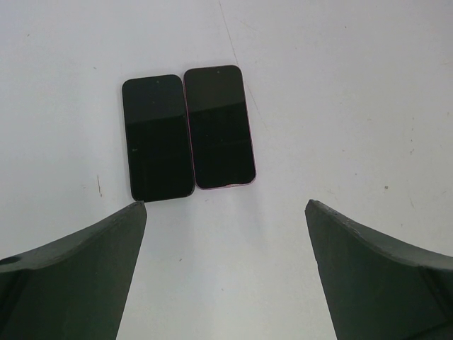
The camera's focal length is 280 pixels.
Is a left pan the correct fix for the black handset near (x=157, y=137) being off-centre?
yes
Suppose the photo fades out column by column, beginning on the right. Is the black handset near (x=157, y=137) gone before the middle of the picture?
no
